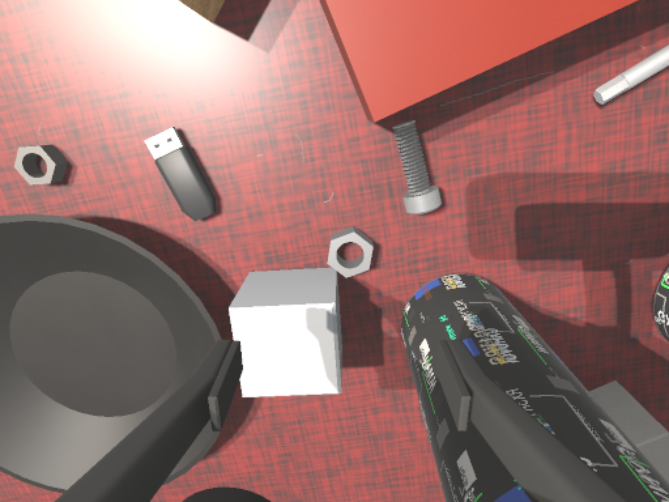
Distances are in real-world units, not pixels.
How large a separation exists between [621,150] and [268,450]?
0.232 m

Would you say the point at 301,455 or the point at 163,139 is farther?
the point at 301,455

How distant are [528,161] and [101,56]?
187 mm

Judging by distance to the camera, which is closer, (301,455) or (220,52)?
(220,52)

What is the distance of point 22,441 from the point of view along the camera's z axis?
21.7 cm

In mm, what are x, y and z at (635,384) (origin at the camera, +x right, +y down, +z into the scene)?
(158, 70, 217)

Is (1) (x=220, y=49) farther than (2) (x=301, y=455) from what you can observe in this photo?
No

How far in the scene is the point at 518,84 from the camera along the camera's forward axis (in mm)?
173

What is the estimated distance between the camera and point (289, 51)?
0.171m

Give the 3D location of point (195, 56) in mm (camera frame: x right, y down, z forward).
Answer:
(-58, -80, 172)

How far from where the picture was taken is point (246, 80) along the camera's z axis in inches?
6.86

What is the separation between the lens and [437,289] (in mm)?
186

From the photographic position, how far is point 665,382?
21.6cm

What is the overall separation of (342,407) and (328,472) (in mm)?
46

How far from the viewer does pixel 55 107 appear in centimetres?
17.9

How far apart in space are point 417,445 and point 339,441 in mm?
44

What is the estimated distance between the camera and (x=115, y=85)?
176 millimetres
